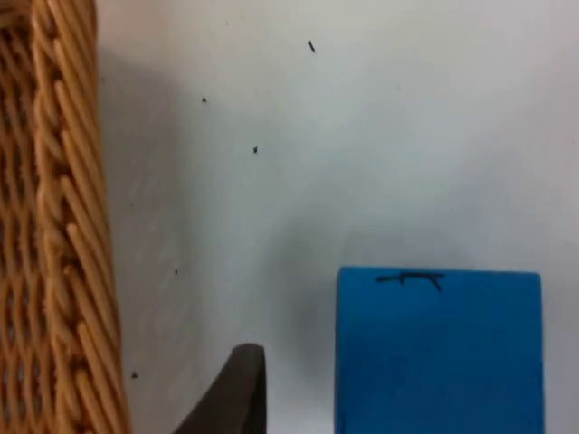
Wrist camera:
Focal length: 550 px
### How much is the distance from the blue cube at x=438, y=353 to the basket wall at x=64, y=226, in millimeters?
Around 96 millimeters.

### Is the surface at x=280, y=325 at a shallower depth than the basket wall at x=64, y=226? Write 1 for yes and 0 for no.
0

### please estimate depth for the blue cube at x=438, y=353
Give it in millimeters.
Around 137 millimeters.

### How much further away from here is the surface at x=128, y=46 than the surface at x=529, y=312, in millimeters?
Around 74 millimeters.

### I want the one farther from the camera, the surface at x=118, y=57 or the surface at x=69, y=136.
The surface at x=118, y=57.

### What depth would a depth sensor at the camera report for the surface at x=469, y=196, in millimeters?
Around 194 millimeters.

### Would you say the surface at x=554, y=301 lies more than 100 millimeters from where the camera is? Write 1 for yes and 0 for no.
1

